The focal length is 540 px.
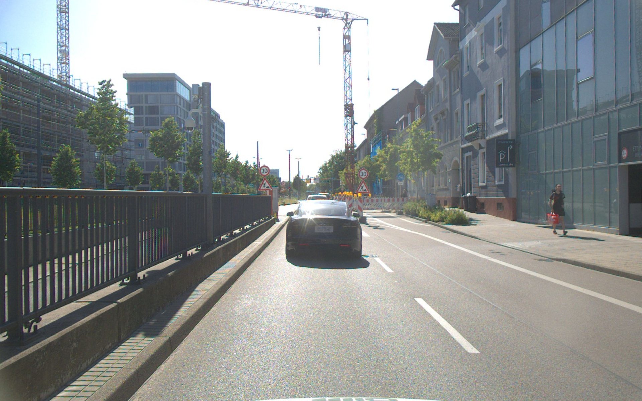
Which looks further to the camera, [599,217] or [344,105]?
[344,105]

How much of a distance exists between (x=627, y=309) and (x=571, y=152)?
17872 millimetres

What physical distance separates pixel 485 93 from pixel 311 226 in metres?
25.9

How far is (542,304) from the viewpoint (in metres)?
8.15

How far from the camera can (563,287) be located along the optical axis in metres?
9.83

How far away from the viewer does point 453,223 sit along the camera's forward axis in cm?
2851

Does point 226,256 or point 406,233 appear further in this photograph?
point 406,233

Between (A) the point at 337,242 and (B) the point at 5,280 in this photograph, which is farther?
(A) the point at 337,242

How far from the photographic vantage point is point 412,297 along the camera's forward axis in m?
8.60

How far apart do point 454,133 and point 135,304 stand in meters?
41.0

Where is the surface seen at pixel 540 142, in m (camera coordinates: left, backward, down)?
(-10.86, -27.41, -2.67)

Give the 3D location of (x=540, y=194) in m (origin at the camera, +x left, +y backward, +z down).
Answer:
(-10.96, -27.65, -0.15)

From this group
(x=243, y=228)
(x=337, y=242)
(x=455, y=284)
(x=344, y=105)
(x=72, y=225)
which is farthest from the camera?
(x=344, y=105)

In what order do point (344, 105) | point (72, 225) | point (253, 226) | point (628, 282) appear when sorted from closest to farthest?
1. point (72, 225)
2. point (628, 282)
3. point (253, 226)
4. point (344, 105)

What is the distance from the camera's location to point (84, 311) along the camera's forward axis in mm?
4582

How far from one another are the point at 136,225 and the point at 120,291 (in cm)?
77

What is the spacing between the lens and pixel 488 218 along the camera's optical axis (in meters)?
31.6

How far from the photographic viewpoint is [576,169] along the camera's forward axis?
23703mm

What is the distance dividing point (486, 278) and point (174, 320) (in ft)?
22.3

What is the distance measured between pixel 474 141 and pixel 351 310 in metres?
31.0

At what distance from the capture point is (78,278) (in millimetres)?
4534

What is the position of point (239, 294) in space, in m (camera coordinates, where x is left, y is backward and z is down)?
(1.36, -8.47, 1.46)

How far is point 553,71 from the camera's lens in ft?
84.4
